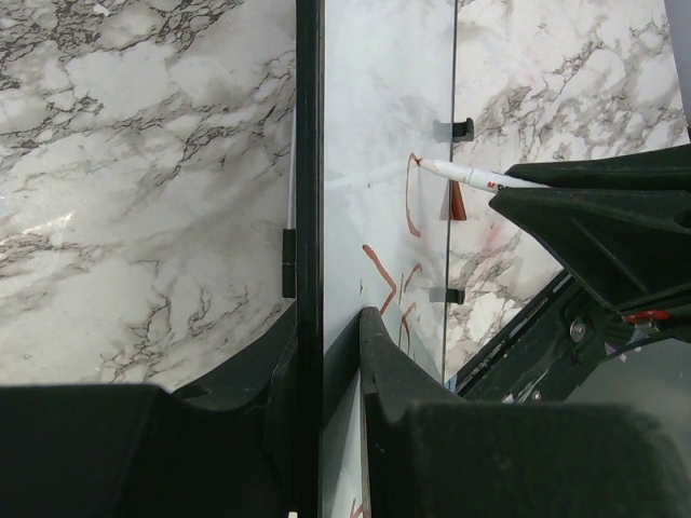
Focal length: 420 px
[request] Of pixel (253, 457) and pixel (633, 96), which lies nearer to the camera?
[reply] pixel (253, 457)
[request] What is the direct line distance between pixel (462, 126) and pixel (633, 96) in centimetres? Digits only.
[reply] 32.9
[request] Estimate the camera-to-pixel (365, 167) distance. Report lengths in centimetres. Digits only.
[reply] 14.1
